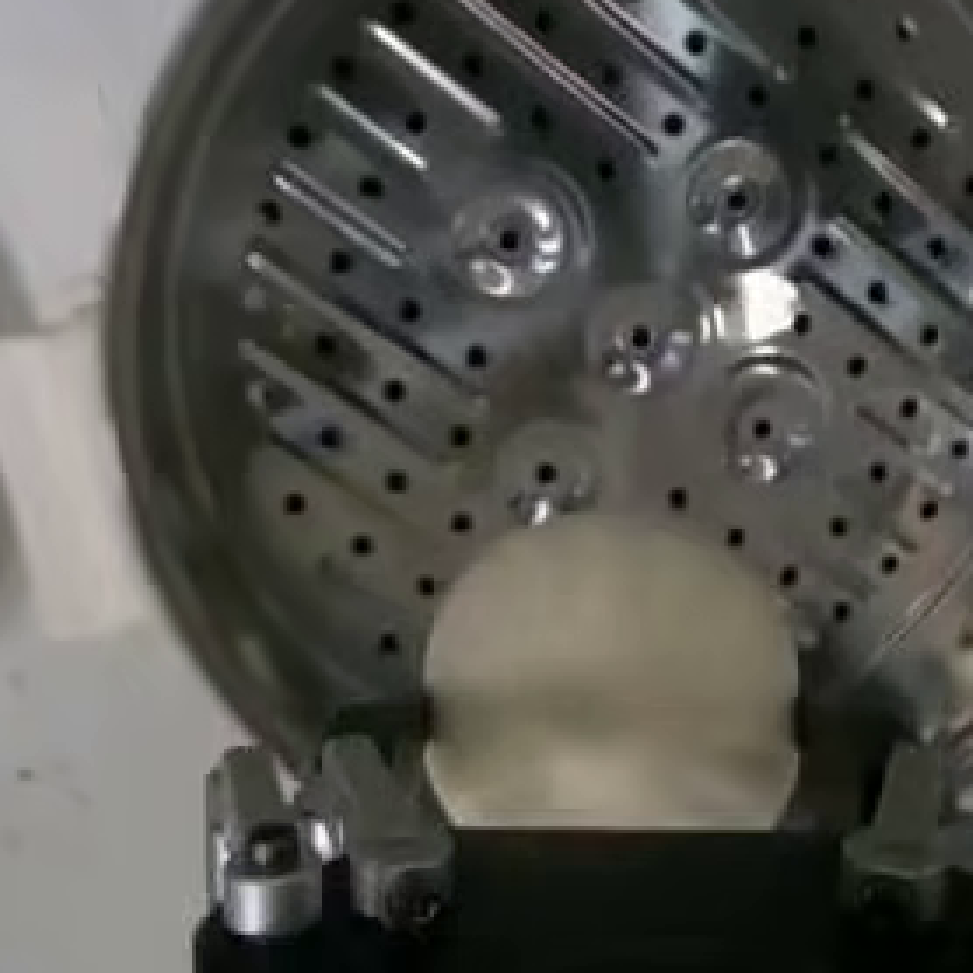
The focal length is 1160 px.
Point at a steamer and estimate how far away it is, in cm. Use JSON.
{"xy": [652, 257], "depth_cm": 35.7}
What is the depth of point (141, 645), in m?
0.51
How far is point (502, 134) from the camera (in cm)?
34.0
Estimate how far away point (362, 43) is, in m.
0.33
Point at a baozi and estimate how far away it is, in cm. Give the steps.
Position in the image: (607, 677)
Edge pixels: (425, 670), (796, 670)
Size in the image = 796 - 425 = 371 px
Real size ≈ 7.5 cm
Depth = focal length * real size / size in the image = 1160 * 7.5 / 371 = 23.5 cm
